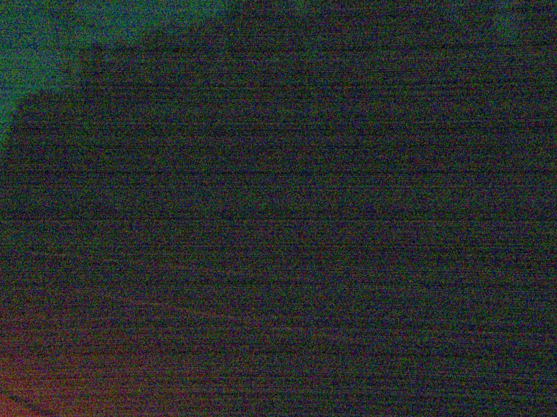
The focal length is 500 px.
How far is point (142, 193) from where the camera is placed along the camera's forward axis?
50691 mm

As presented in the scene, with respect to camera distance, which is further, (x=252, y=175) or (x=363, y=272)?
(x=252, y=175)

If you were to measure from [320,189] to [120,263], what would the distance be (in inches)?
1064

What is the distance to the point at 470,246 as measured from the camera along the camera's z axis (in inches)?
381

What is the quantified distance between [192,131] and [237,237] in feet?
95.4

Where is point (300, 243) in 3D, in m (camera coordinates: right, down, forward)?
(0.48, 0.79, 11.76)

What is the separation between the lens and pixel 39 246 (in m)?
18.6

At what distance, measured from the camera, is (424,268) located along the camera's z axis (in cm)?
1005

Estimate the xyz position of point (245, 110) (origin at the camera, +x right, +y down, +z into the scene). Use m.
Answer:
(-2.72, -7.88, 41.05)

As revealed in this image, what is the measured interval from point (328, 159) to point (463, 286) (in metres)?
26.9

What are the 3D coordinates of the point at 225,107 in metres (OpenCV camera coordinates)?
(-4.45, -8.10, 40.99)

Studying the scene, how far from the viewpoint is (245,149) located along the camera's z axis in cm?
4726

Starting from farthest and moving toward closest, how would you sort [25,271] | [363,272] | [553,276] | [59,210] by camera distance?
[59,210] → [25,271] → [363,272] → [553,276]

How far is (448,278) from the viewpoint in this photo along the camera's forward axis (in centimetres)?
976

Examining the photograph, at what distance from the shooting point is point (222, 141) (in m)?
43.7

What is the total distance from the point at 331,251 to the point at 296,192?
1122 inches

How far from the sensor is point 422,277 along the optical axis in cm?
996

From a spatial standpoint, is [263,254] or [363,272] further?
[263,254]

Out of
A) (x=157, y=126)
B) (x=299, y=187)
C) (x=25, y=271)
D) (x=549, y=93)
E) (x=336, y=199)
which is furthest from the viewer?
(x=157, y=126)

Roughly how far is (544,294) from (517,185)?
82.3 feet

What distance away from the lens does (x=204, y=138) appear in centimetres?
4006

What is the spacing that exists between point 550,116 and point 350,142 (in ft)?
40.9

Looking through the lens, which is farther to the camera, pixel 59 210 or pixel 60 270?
pixel 59 210
